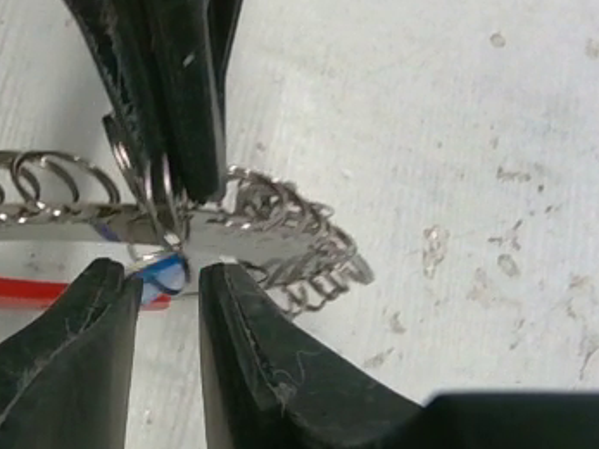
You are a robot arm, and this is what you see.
[request] Need to know the nearer one: pixel <527, 356> or pixel <18, 94>.
[reply] pixel <18, 94>
[request] From the camera, how far is pixel <409, 158>? A rough figure will do. Don't use digits.
[reply] three hundred twenty-three millimetres
[request] For this image, determine the depth of pixel <190, 164>. A rough figure will do. Don't use digits.
[reply] one hundred forty-two millimetres
[request] Is pixel <85, 9> or pixel <49, 18> the nearer one?
[reply] pixel <85, 9>
[request] Depth to pixel <277, 121>, please. A rough figure will do. Don't use digits.
[reply] three hundred nine millimetres
